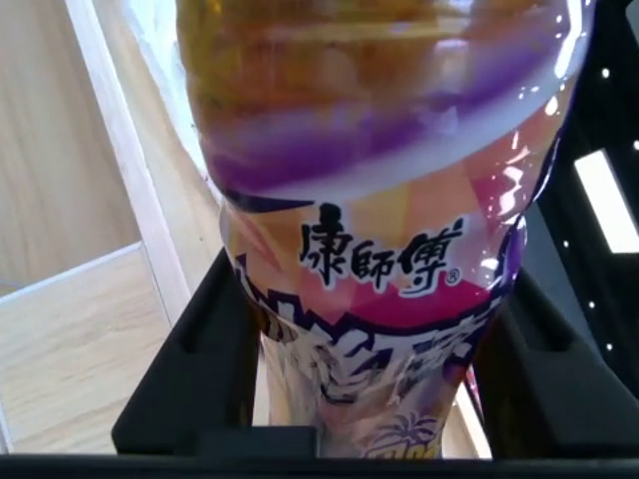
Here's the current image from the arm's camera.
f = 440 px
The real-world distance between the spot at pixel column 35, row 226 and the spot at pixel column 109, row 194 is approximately 15.6 centimeters.
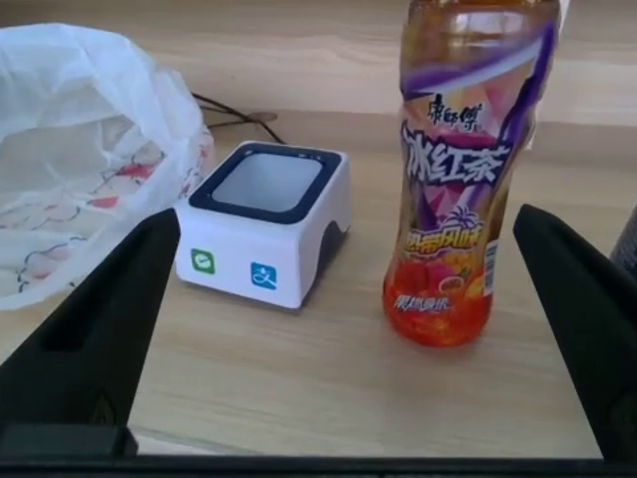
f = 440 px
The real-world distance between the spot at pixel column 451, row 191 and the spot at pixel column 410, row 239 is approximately 3.7 centimeters.
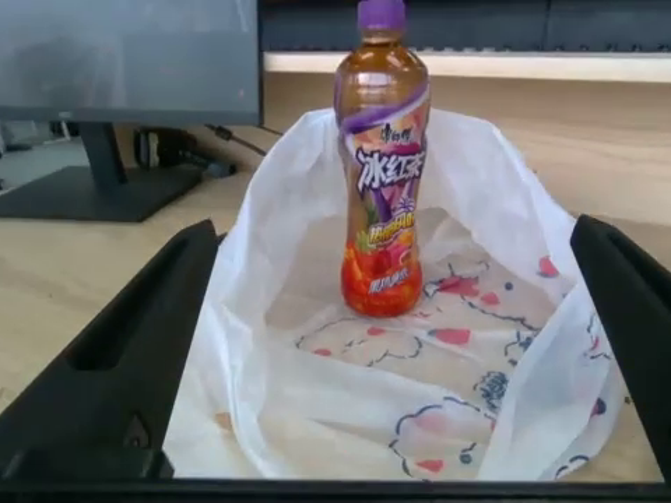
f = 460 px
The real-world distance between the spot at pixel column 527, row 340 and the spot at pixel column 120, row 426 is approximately 31.4 centimeters.
